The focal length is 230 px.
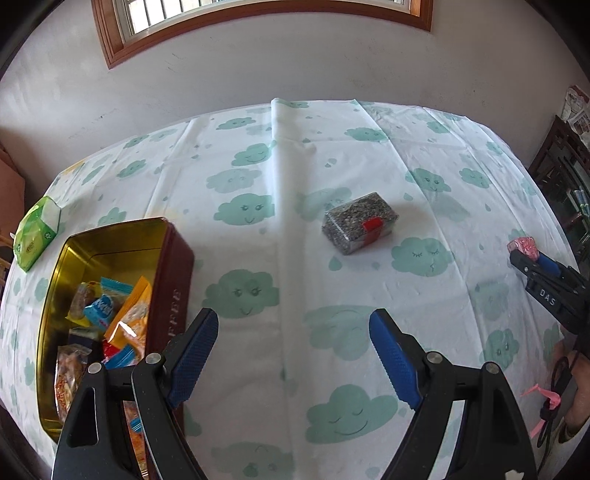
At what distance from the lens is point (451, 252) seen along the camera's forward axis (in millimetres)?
191

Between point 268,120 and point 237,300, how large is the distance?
11.84 inches

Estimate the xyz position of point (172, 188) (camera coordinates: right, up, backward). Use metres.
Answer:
(-0.158, 0.082, -0.259)

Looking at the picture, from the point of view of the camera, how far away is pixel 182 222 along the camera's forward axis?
0.747ft

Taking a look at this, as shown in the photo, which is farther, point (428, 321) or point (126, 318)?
point (428, 321)

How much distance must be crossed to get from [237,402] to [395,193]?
0.25 metres

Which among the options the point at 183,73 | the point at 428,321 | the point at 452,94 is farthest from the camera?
the point at 452,94

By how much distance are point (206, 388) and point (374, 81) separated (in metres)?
1.22

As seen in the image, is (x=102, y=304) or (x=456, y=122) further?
(x=456, y=122)

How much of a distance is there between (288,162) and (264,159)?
0.04 metres

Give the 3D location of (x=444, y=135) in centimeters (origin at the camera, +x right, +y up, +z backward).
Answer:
(27.8, 21.4, -31.3)

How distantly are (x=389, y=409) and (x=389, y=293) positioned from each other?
0.10m

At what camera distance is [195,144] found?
312 millimetres

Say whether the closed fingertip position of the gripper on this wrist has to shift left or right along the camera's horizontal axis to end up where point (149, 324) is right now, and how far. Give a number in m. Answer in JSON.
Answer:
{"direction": "left", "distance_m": 0.093}

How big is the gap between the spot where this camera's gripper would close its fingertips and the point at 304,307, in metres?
0.04

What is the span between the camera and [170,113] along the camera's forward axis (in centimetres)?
86.9

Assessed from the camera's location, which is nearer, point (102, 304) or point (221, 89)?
point (102, 304)

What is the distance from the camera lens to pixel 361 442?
0.379 feet

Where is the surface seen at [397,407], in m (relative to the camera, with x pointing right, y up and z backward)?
(0.077, -0.116, -0.127)

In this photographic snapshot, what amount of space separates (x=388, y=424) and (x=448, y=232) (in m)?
0.19

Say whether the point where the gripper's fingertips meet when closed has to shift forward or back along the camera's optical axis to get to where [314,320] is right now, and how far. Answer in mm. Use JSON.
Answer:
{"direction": "forward", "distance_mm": 38}

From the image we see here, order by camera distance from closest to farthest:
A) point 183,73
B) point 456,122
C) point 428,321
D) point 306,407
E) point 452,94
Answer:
point 306,407 → point 428,321 → point 456,122 → point 183,73 → point 452,94

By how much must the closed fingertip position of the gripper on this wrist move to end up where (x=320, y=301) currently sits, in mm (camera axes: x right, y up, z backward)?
(21, -5, -45)

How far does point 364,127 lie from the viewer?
1.022 feet

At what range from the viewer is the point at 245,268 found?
0.638ft

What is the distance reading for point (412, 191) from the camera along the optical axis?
0.770 ft

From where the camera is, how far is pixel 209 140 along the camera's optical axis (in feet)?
1.04
